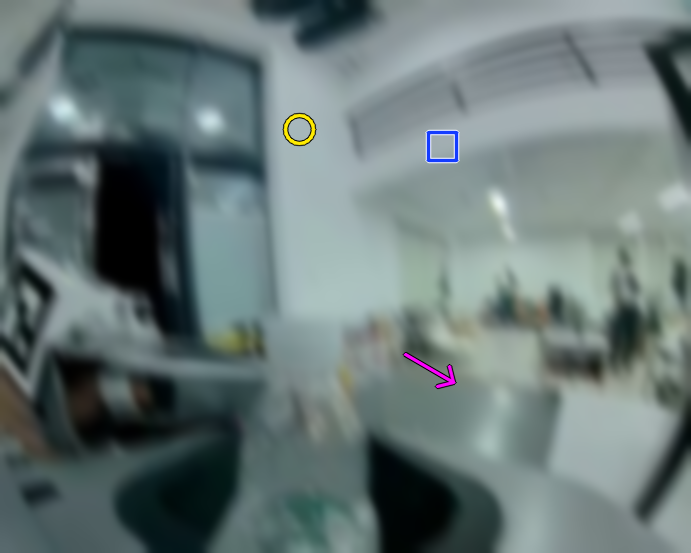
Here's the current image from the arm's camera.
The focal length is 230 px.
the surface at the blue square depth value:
2.4 meters
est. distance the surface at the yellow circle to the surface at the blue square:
1.7 meters
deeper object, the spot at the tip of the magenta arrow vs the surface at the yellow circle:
the surface at the yellow circle
